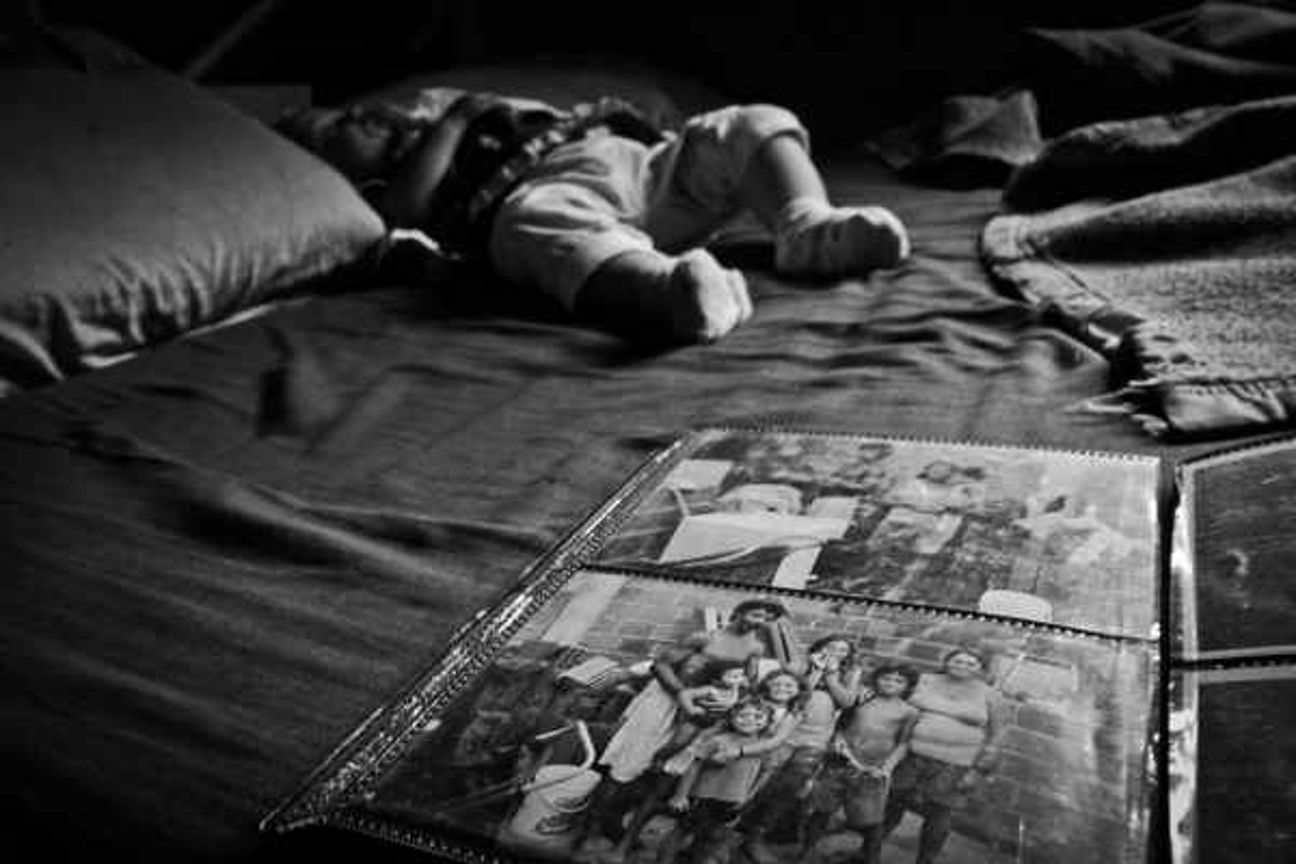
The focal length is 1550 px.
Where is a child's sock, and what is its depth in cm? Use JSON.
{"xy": [837, 238], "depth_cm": 116.3}
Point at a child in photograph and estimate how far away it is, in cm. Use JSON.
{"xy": [603, 201], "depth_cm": 127.5}
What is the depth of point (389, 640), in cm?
77.5
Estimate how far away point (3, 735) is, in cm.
73.9
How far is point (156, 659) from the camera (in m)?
0.775
